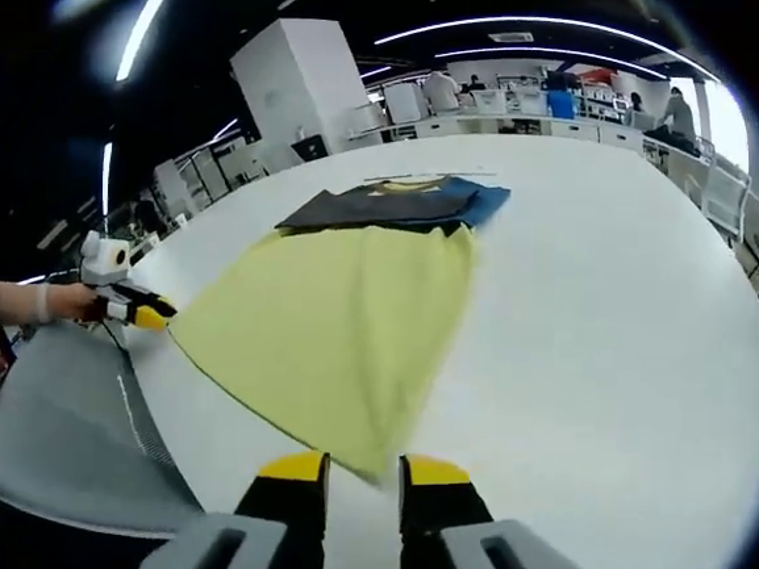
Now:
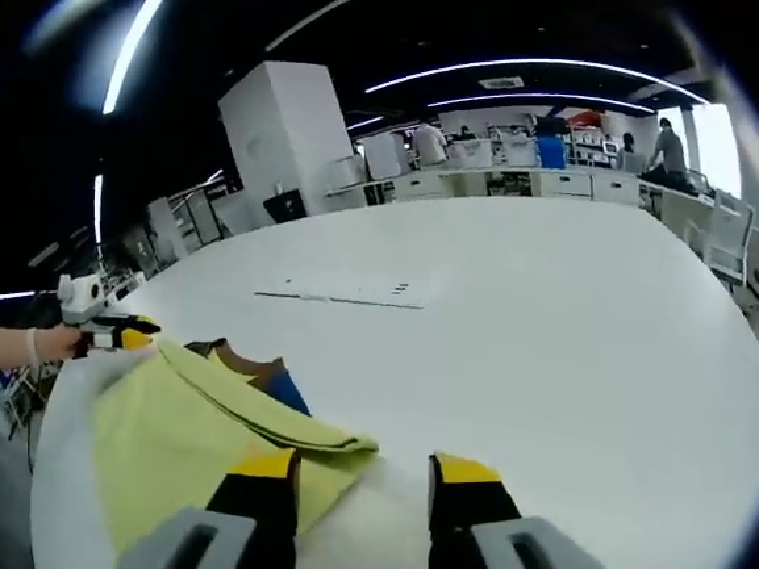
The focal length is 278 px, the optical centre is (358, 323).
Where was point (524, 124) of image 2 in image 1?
[534, 75]
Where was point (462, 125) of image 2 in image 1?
[471, 74]
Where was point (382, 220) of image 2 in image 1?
[431, 145]
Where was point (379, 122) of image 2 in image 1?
[388, 72]
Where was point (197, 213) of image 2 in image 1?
[205, 171]
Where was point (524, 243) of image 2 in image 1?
[542, 156]
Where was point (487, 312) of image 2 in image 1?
[529, 176]
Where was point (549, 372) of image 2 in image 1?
[565, 192]
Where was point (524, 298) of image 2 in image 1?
[547, 174]
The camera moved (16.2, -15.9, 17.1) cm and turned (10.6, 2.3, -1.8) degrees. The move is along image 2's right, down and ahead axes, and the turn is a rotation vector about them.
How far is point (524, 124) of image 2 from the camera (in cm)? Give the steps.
Same point in image 1: (534, 75)
Lens distortion: too large to triangulate
Depth ~ 439.3 cm
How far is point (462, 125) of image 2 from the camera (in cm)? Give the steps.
Same point in image 1: (471, 74)
Lens distortion: too large to triangulate
Depth ~ 523.1 cm
